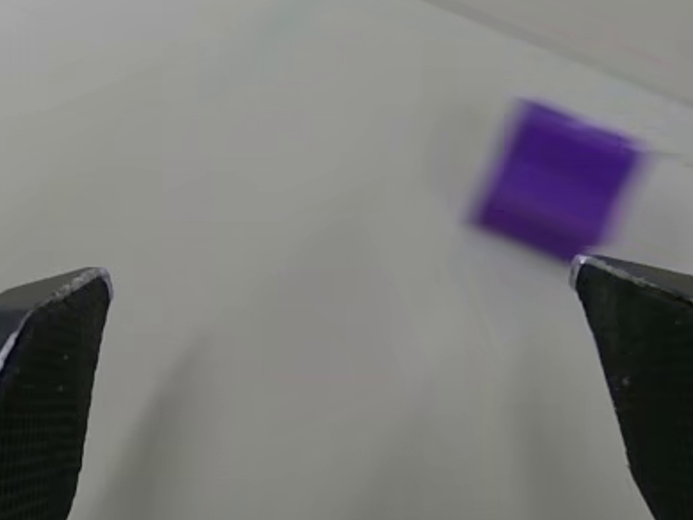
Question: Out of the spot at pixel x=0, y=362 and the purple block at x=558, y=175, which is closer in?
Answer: the spot at pixel x=0, y=362

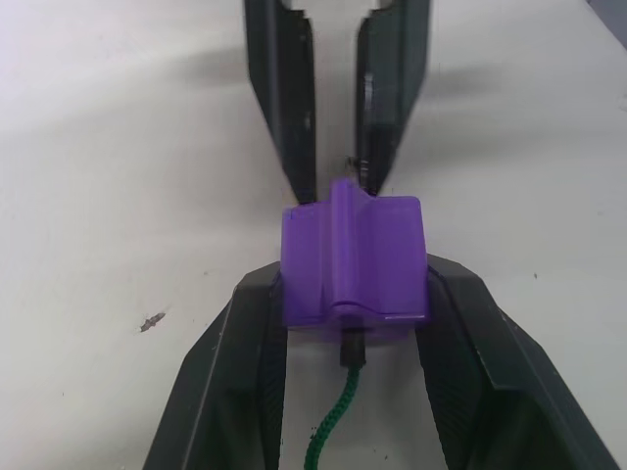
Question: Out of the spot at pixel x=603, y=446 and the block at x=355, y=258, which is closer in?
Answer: the spot at pixel x=603, y=446

